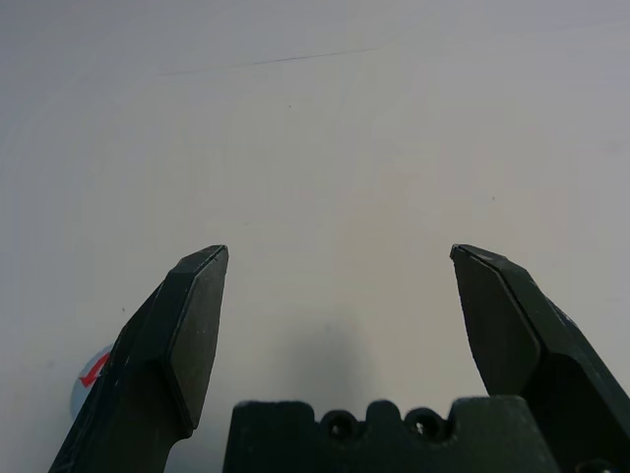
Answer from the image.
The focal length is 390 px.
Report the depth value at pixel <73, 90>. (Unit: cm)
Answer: 43.0
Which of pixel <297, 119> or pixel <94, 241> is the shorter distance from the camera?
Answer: pixel <94, 241>
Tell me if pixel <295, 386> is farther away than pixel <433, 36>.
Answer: no
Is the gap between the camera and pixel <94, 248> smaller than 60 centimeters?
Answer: yes
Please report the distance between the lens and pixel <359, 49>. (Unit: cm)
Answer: 41.6
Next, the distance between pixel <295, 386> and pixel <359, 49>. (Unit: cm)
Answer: 36.3
